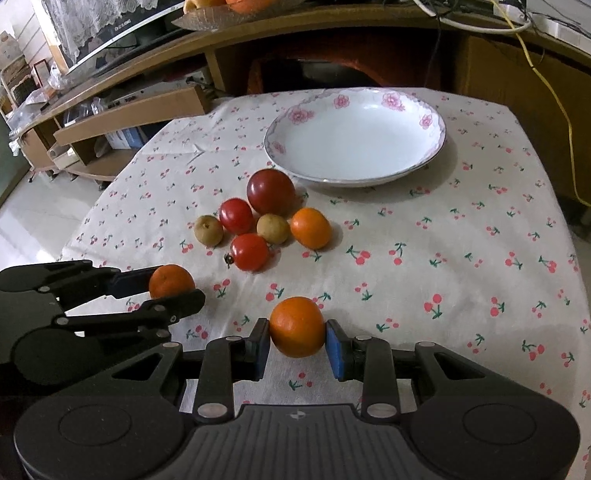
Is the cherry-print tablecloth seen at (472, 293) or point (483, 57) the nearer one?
the cherry-print tablecloth seen at (472, 293)
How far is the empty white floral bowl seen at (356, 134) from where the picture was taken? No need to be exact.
30 cm
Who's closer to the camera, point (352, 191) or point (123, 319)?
point (123, 319)
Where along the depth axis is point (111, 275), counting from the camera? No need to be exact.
17 cm
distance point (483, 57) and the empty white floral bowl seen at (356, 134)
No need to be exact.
25 cm
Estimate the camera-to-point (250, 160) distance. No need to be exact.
32 cm
